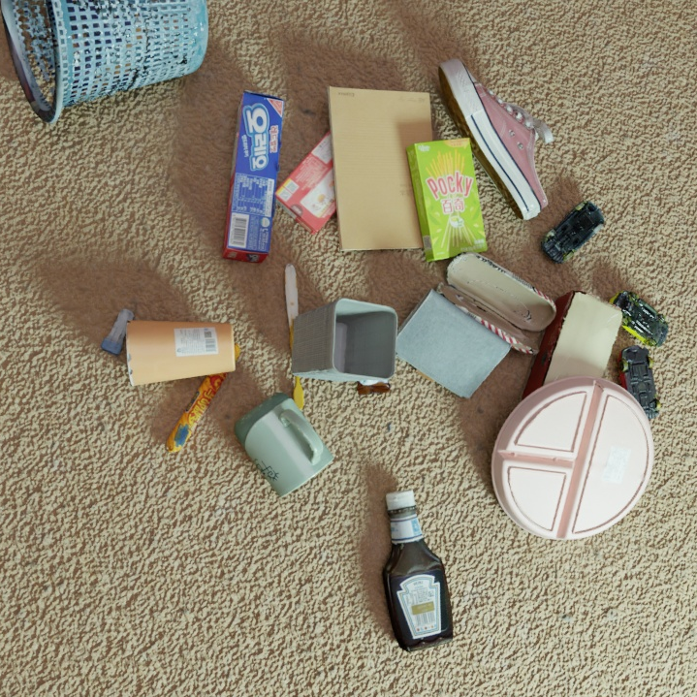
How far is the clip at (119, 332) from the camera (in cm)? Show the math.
Edge pixels: (129, 309), (108, 352)
True span ≈ 5.8 cm
Span in pixels = sqrt((129 - 108)^2 + (352 - 309)^2) = 48 px
Focal length ≈ 890 px
Depth = focal length * true span / span in pixels = 890 * 5.8 / 48 = 107.5 cm
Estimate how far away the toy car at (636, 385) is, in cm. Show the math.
Edge pixels: (634, 345), (648, 419)
True span ≈ 10.6 cm
Span in pixels = sqrt((648 - 634)^2 + (419 - 345)^2) = 75 px
Depth = focal length * true span / span in pixels = 890 * 10.6 / 75 = 125.8 cm
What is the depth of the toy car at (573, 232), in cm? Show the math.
Edge pixels: (547, 256), (598, 208)
True span ≈ 10.0 cm
Span in pixels = sqrt((598 - 547)^2 + (256 - 208)^2) = 70 px
Depth = focal length * true span / span in pixels = 890 * 10.0 / 70 = 127.1 cm
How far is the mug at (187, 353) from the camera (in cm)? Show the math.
Edge pixels: (126, 353), (235, 344)
True span ≈ 12.9 cm
Span in pixels = sqrt((235 - 126)^2 + (353 - 344)^2) = 109 px
Depth = focal length * true span / span in pixels = 890 * 12.9 / 109 = 105.3 cm
